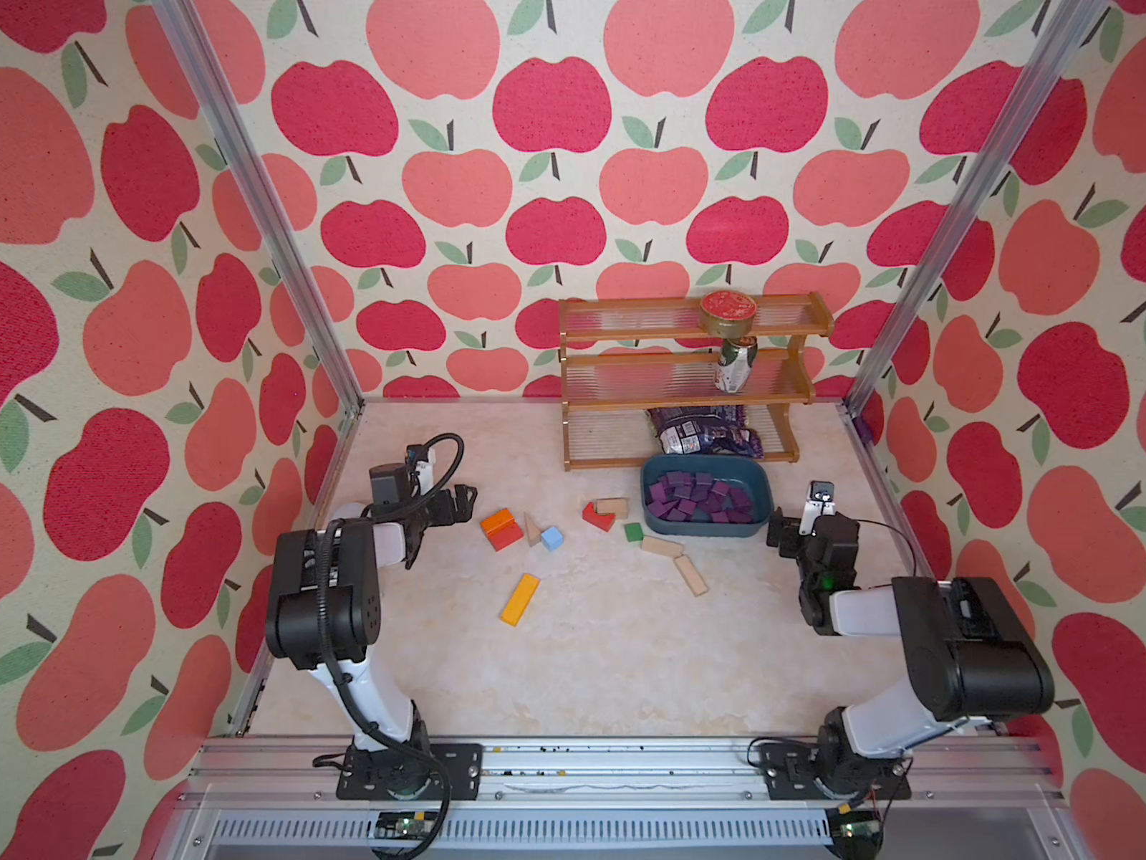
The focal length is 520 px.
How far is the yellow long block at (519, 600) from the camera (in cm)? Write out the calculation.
Physical size ≈ 9.1 cm
Edge pixels: (507, 624), (531, 575)
Apparent size = √((531 − 507)² + (624 − 575)²) = 55 px
Distance from the camera = focal length × physical size / apparent size = 520 × 9.1 / 55 = 86.0 cm
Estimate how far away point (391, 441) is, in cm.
116.2
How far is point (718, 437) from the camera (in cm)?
105.4
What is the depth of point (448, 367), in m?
1.207
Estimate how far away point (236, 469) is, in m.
0.852
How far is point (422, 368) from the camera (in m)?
1.203
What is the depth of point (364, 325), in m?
1.110
